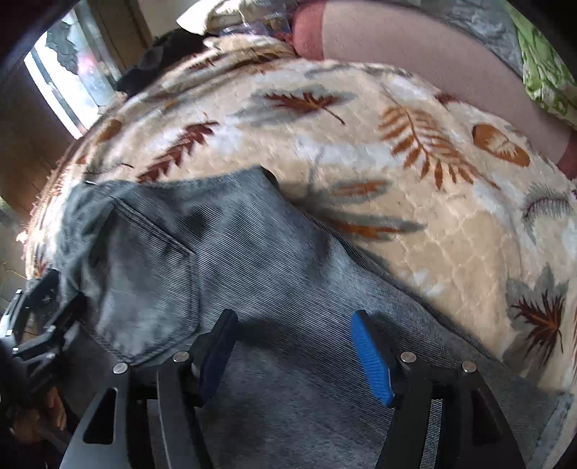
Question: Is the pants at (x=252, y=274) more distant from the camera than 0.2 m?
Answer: no

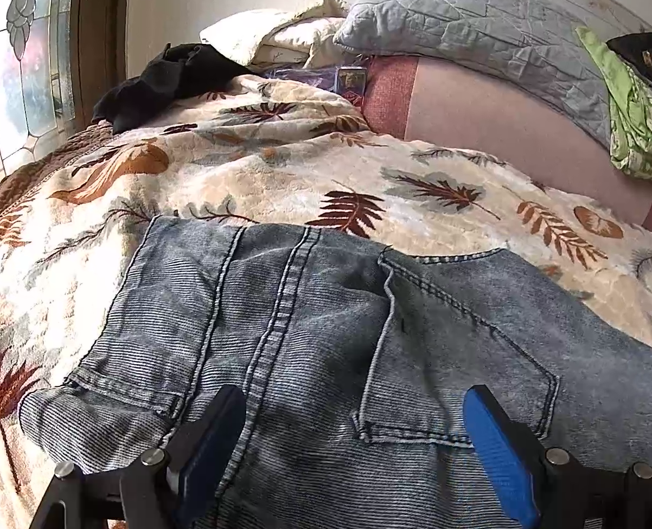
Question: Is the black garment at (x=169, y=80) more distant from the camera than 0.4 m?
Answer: yes

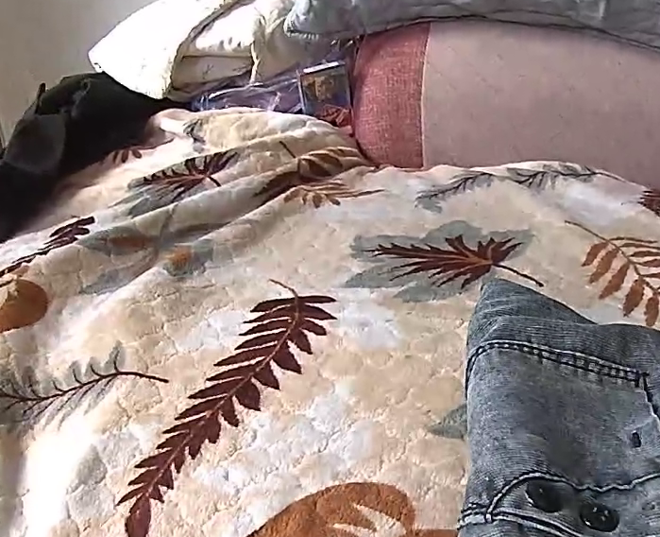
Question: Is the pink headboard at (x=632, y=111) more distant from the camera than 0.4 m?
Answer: yes

